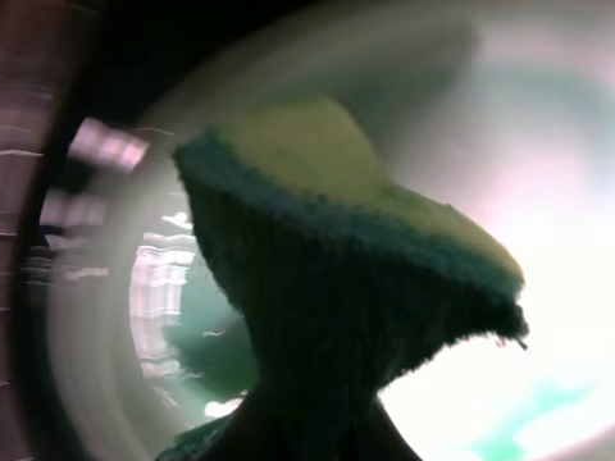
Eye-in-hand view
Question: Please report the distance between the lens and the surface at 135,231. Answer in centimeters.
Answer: ~9.9 cm.

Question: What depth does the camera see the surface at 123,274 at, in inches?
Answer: ~4.1 in.

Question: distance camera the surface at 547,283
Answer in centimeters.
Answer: ~11.7 cm.

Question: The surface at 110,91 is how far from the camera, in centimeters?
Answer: ~8.4 cm.

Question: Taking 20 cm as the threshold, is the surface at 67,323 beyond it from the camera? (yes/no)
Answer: No.

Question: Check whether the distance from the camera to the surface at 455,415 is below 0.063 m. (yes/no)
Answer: No.

